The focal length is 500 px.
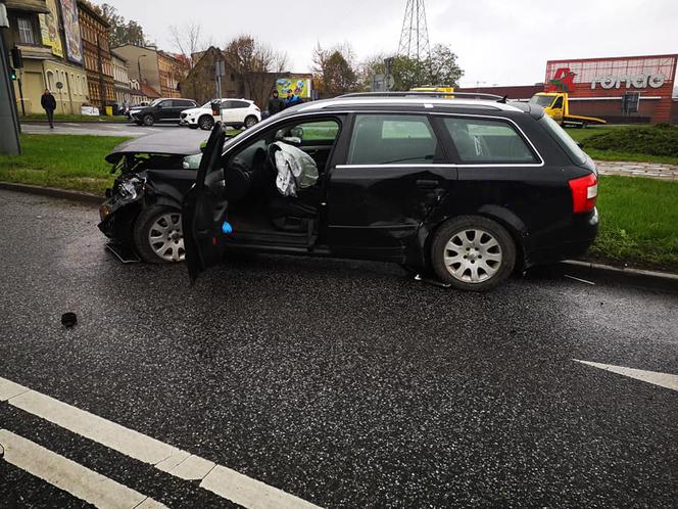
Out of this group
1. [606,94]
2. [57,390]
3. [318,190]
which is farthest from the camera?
[606,94]

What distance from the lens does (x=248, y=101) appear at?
93.7 feet

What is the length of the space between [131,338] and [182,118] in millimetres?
28462

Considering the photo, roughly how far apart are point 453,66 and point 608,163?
3994 cm

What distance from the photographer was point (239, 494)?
2094 mm

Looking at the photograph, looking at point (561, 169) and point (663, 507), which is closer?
point (663, 507)

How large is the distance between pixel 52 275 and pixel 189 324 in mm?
1883

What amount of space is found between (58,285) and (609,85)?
57255 mm

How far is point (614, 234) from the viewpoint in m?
5.84

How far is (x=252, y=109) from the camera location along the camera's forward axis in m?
28.6

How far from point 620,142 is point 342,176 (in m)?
14.4

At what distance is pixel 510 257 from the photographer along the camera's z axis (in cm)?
439

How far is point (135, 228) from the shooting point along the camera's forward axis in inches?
195

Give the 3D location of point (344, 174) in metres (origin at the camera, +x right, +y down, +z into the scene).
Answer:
(0.05, -0.71, 4.47)

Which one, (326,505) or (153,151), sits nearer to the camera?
(326,505)

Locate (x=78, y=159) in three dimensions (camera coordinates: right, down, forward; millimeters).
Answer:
(-6068, -2197, 11672)

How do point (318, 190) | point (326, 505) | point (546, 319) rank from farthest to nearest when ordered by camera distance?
1. point (318, 190)
2. point (546, 319)
3. point (326, 505)

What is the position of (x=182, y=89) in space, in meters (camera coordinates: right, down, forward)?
(-16.39, -17.24, 52.47)

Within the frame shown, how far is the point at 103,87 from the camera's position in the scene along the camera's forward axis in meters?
63.2

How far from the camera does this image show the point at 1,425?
2.47 m

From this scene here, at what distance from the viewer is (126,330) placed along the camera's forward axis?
3.60m

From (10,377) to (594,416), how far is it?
130 inches

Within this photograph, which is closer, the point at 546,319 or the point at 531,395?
the point at 531,395
